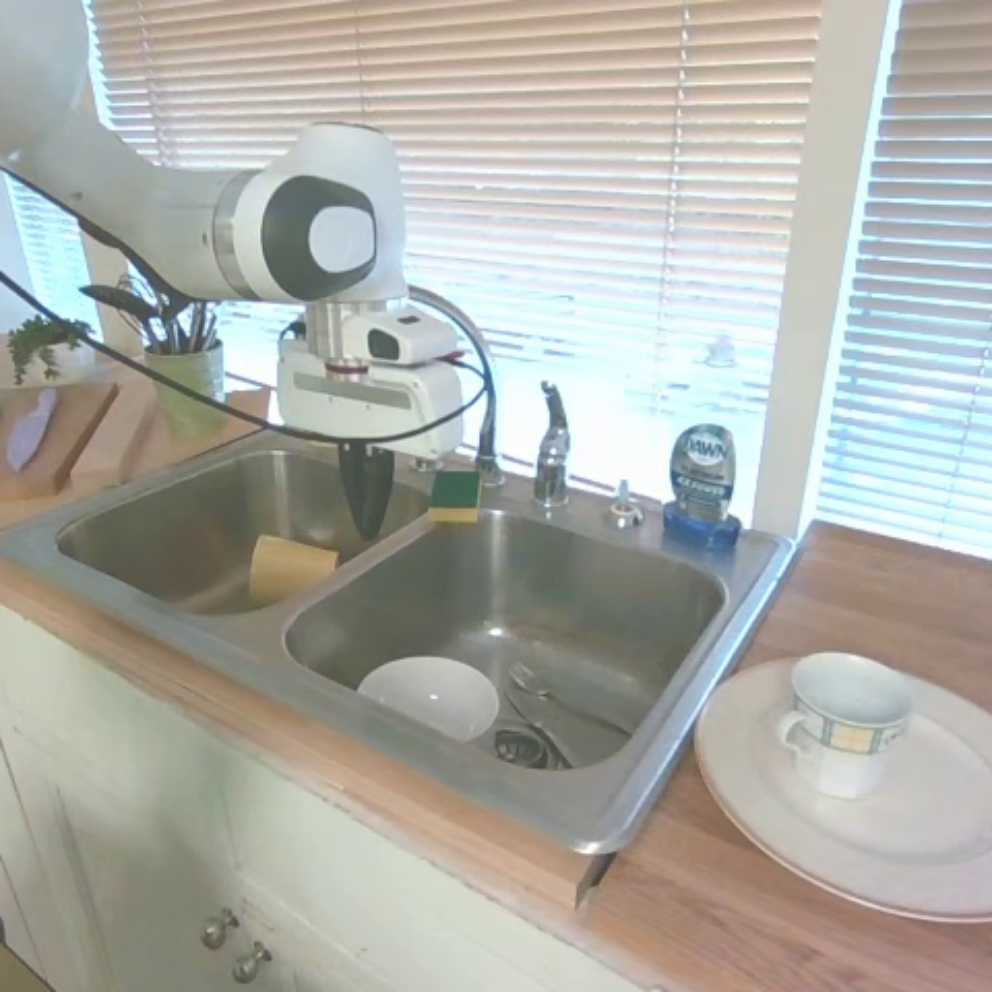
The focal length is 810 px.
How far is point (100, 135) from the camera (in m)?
0.536
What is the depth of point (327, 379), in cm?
71.5
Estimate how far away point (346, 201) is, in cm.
56.9
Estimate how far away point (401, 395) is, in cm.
66.3
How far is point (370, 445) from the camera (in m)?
0.710
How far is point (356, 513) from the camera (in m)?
0.750
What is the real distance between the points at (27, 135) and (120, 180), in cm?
15.2
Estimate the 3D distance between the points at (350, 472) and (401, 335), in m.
0.156
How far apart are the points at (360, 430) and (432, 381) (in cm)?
9.5
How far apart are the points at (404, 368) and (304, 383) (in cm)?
14.0
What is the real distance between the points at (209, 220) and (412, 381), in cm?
18.5
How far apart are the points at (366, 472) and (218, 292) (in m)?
0.203
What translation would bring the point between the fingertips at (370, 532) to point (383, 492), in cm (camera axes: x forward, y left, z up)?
-2.3, -1.4, 3.7
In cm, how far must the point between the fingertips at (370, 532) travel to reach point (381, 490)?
4.8
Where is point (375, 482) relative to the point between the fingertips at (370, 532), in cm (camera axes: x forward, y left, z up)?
-3.8, -0.8, 4.6
